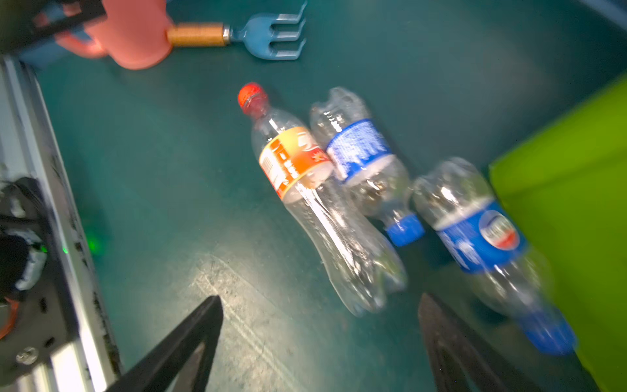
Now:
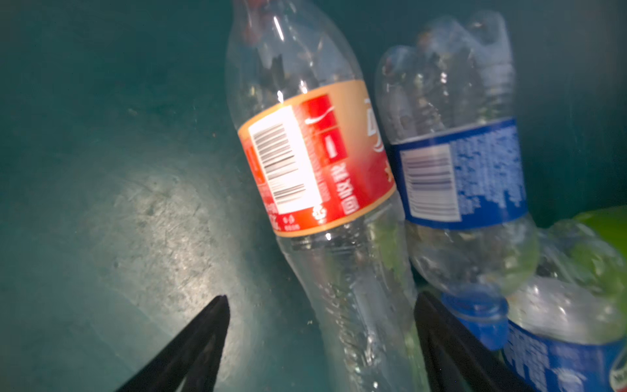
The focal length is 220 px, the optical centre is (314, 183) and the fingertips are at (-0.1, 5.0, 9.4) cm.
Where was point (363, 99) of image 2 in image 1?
[297, 133]
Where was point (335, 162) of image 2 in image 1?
[285, 161]
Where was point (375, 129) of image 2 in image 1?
[306, 142]
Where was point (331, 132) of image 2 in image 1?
[282, 150]
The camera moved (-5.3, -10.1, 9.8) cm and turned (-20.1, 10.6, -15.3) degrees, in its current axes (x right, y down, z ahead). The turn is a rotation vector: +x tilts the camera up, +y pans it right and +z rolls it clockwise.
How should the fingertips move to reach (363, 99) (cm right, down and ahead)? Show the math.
In image 1: (297, 133)
Lens distortion: small
Corrected for the turn = (297, 133) rotated by (20.1, -10.6, 15.3) degrees = (277, 29)
Parallax in x = 277 − 363 = -86 px
Pixels from centre = 277 − 314 = -37 px
Depth = (focal length × move right − pixels from centre × move ahead) / parallax = (220 × (-5.3) − (-37) × 9.8) / (-86) = (-1166 − (-362.6)) / (-86) = -803.4 / (-86) = 9.3 cm
Right of the camera ≈ 2.1 cm
Down from the camera ≈ -3.3 cm
From the fingertips = (right, down, depth) − fingertips = (2.1, -3.3, 9.3) − (-0.1, 5.0, 9.4) = (2.2, -8.3, -0.1) cm
Between the fingers? no
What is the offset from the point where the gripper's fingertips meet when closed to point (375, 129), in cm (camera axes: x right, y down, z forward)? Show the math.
In image 1: (306, 142)
Lens distortion: small
Corrected for the turn = (306, 142) rotated by (20.1, -10.6, 15.3) degrees = (285, 45)
Parallax in x = 285 − 375 = -90 px
Pixels from centre = 285 − 314 = -29 px
Depth = (focal length × move right − pixels from centre × move ahead) / parallax = (220 × (-5.3) − (-29) × 9.8) / (-90) = (-1166 − (-284.2)) / (-90) = -881.8 / (-90) = 9.8 cm
Right of the camera ≈ 2.7 cm
Down from the camera ≈ -2.2 cm
From the fingertips = (right, down, depth) − fingertips = (2.7, -2.2, 9.8) − (-0.1, 5.0, 9.4) = (2.8, -7.2, 0.4) cm
Between the fingers? no
